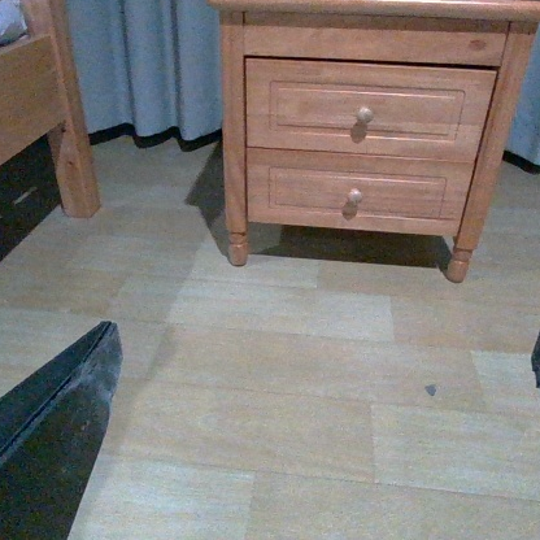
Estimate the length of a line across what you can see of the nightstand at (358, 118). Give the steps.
Real span ≈ 42.1 cm
Edge pixels: (225, 108), (507, 130)
Apparent span = √((507 − 225)² + (130 − 108)²) = 283 px
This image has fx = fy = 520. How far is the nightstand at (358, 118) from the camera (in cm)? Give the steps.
Distance from the camera = focal length × real span ÷ apparent span = 520 × 42.1 ÷ 283 = 77.4 cm
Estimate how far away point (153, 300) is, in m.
0.886
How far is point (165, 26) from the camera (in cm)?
119.2
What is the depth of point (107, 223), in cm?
111.1
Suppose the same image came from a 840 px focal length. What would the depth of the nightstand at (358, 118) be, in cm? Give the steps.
Distance from the camera = focal length × real span ÷ apparent span = 840 × 42.1 ÷ 283 = 125.0 cm
